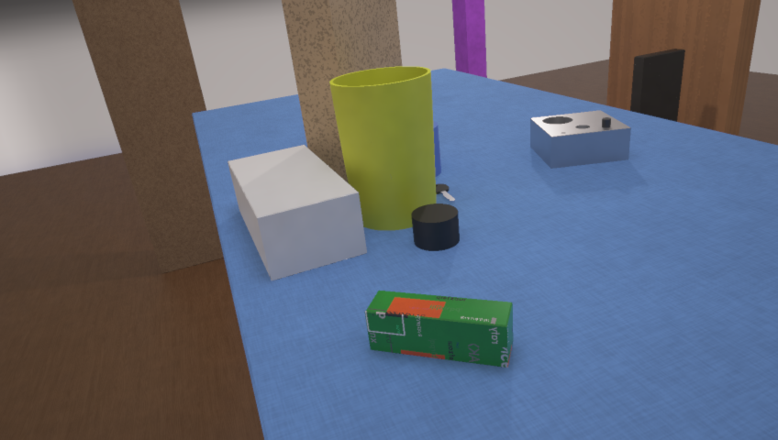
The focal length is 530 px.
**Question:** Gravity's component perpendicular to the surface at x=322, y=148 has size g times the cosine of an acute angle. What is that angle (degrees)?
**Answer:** Approx. 90°.

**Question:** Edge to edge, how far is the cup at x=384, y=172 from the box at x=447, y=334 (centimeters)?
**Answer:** Approx. 16 centimeters.

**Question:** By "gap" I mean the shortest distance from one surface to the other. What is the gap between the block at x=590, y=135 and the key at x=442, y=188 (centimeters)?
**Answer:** Approx. 13 centimeters.

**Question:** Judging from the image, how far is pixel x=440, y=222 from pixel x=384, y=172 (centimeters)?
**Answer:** Approx. 7 centimeters.

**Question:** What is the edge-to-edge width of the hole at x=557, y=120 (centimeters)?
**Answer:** Approx. 4 centimeters.

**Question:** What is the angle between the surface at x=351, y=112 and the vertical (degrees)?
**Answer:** Approx. 2°.

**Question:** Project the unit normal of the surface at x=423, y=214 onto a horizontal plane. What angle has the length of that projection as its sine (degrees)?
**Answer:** Approx. 0°.

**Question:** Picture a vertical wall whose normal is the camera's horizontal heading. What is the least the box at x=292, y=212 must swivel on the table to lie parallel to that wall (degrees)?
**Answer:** Approx. 67°.

